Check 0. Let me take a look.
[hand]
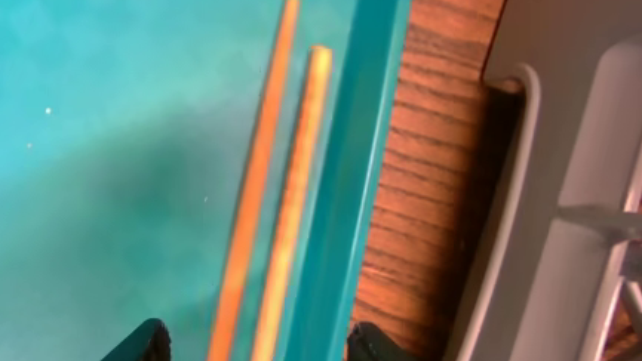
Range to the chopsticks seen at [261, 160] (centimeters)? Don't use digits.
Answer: Seventeen centimetres.
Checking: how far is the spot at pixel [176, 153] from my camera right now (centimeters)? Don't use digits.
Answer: Seventeen centimetres.
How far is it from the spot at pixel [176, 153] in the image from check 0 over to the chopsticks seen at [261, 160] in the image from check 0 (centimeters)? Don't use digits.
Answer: Three centimetres.
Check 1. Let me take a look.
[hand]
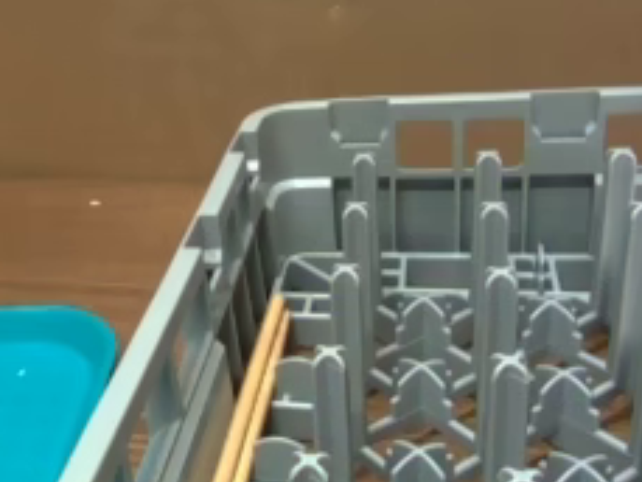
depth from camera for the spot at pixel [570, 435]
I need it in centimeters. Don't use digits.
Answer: Thirty-eight centimetres.
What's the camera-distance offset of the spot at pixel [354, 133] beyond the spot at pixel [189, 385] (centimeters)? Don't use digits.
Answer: Sixteen centimetres.
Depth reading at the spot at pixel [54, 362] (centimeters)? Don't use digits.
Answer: Forty-five centimetres.
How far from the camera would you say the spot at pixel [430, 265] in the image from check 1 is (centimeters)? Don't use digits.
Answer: Forty-nine centimetres.
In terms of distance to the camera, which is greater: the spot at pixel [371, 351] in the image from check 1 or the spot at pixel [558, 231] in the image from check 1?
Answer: The spot at pixel [558, 231] in the image from check 1.
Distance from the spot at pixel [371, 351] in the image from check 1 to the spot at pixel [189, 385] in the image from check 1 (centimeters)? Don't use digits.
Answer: Twelve centimetres.
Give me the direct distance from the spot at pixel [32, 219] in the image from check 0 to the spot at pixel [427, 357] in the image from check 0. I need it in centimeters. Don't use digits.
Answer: Fifteen centimetres.
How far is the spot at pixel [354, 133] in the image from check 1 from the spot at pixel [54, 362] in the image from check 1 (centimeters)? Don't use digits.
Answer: Nineteen centimetres.
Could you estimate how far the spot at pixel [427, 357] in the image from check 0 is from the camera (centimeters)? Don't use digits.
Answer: Nineteen centimetres.
